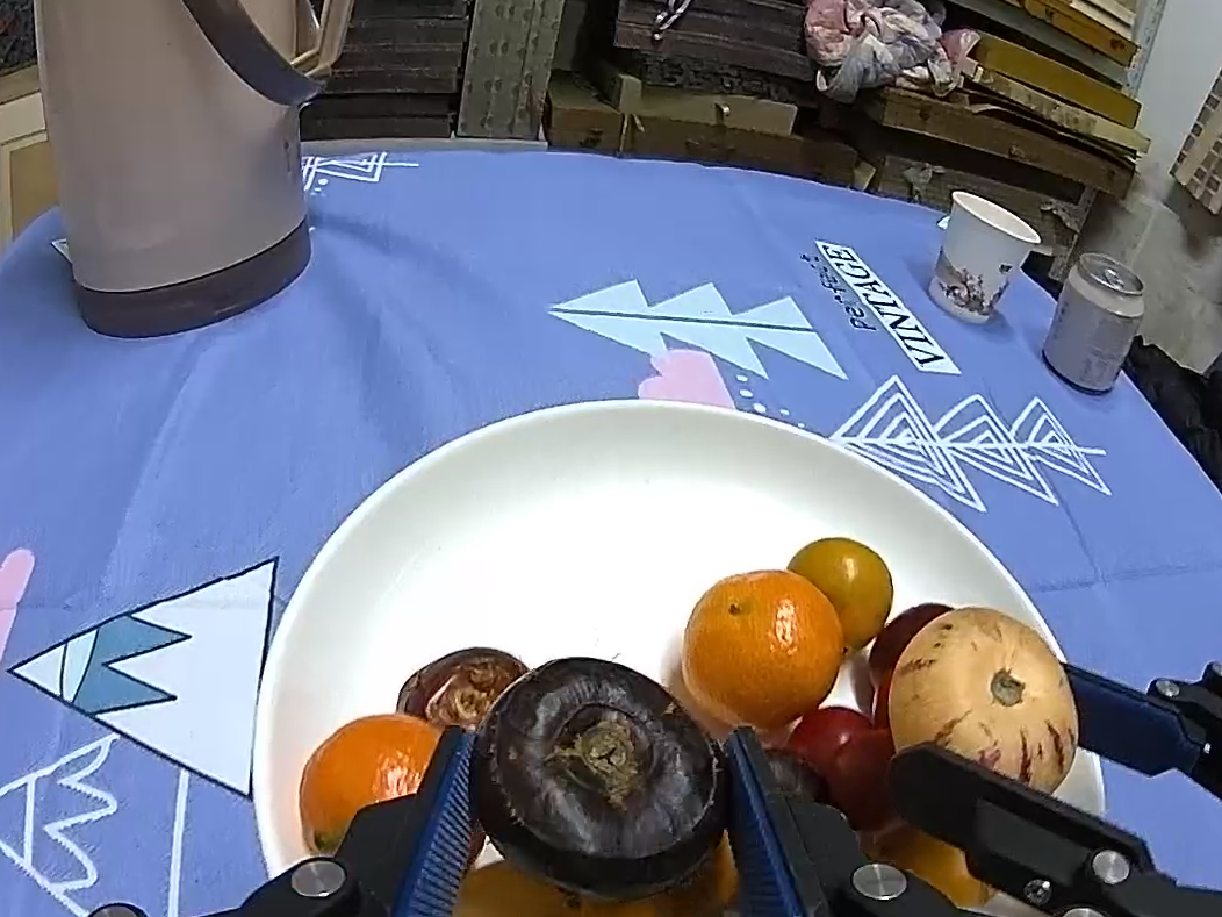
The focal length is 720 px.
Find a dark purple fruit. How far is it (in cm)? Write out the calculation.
Position in the image: (595, 781)
Opposite edges: (482, 727), (720, 832)
Span in pixels = sqrt((720 - 482)**2 + (832 - 727)**2) = 260 px
Actual span ~ 4.1 cm
Depth = focal length * actual span / span in pixels = 720 * 4.1 / 260 = 11.4 cm
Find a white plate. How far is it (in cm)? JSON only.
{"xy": [569, 530], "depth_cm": 25.4}
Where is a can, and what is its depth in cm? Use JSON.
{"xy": [1105, 299], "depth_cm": 38.0}
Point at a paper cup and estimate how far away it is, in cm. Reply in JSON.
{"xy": [989, 241], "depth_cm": 41.3}
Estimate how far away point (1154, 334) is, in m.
1.262
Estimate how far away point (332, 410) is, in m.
0.299
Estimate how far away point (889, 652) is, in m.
0.212
